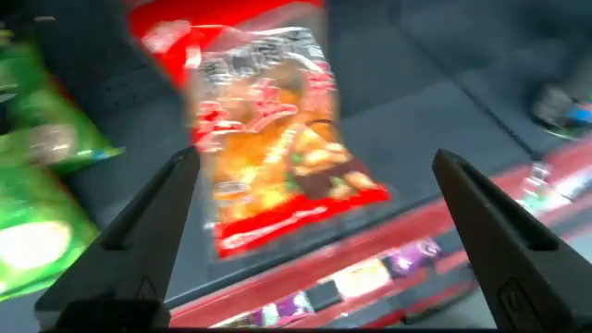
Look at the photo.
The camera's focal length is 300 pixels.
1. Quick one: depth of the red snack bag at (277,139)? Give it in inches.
11.2 in
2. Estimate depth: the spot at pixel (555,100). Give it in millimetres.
319 mm
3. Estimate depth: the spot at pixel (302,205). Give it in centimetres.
29.8 cm
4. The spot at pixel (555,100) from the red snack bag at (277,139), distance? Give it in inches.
11.6 in
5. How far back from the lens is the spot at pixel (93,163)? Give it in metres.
0.394 m
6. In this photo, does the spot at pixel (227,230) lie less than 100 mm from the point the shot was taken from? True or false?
false
